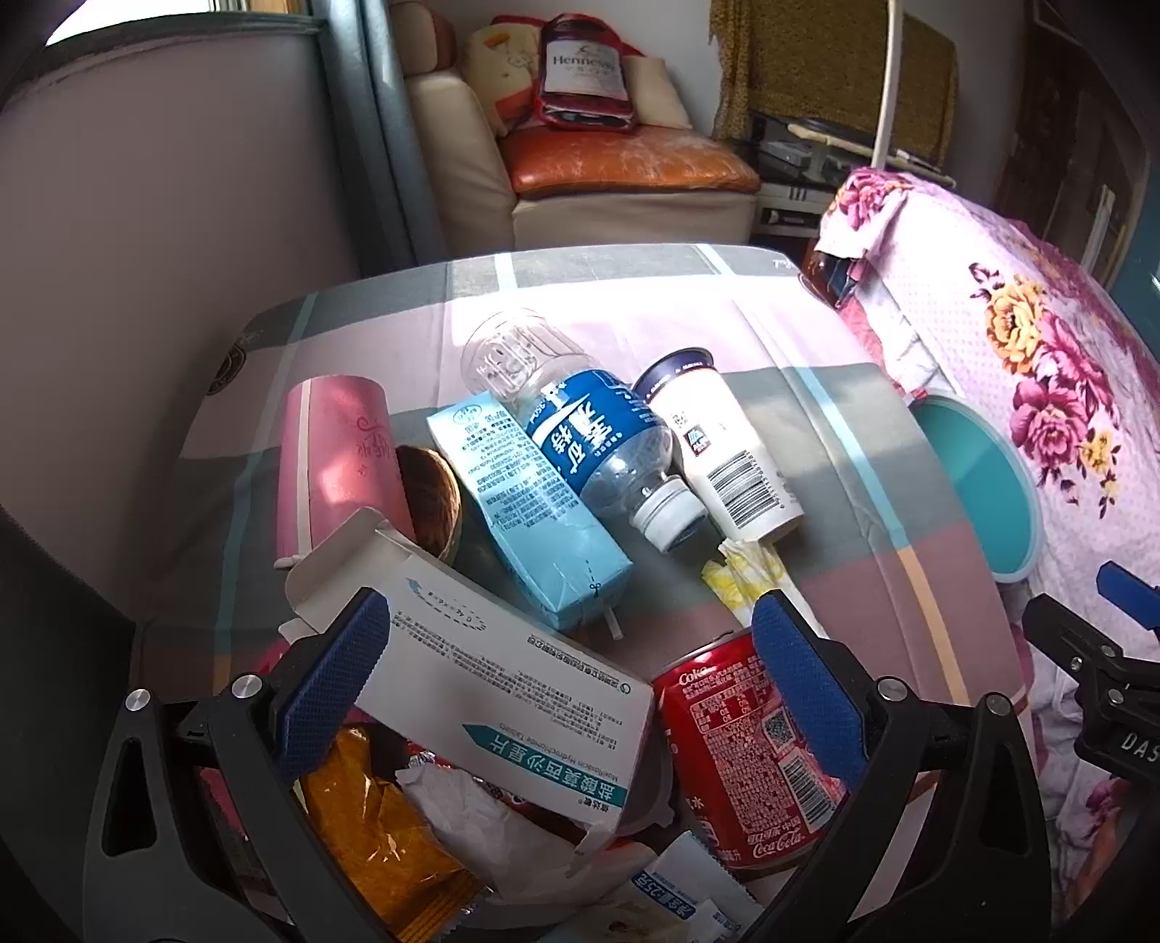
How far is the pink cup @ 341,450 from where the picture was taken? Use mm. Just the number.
175

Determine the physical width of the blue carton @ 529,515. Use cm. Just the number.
4.0

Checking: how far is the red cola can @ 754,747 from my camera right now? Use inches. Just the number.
4.9

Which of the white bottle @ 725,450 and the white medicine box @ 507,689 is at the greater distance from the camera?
white bottle

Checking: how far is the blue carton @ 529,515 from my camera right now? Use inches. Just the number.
7.4

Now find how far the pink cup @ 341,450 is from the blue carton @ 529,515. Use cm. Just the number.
8.7

